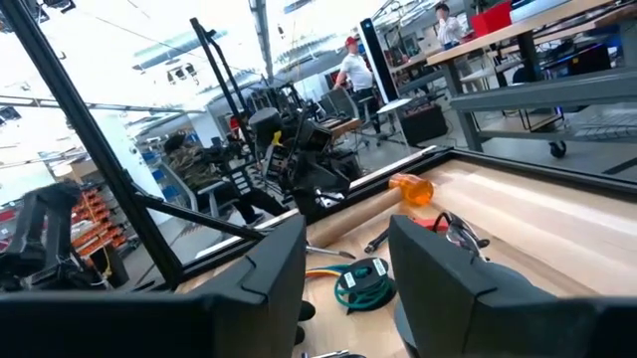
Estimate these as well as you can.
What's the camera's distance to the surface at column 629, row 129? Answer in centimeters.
It's 120.4 centimeters away.

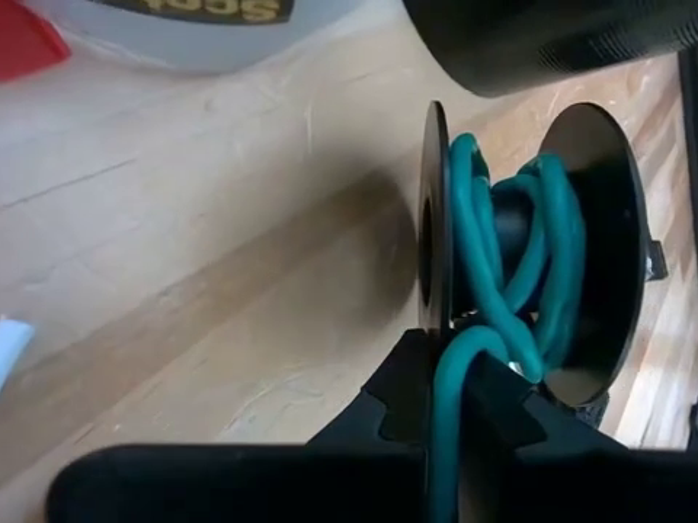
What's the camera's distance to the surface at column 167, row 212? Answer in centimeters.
It's 9.3 centimeters away.

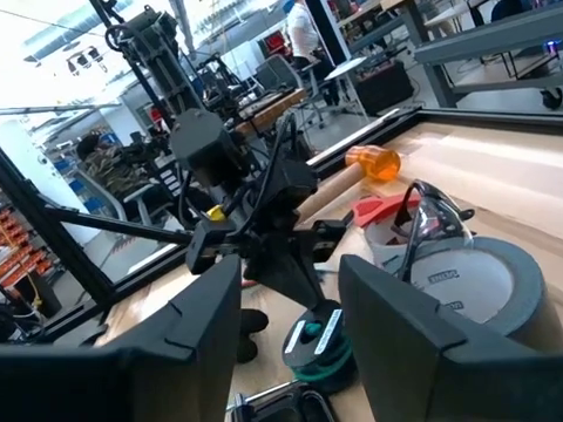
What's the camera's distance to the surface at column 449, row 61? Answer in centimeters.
It's 183.4 centimeters away.

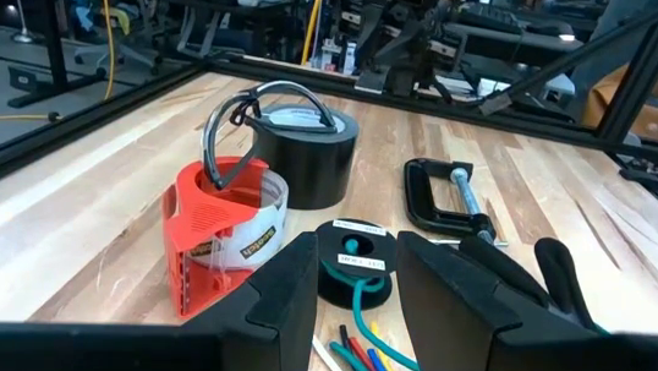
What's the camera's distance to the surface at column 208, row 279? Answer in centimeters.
It's 26.0 centimeters away.

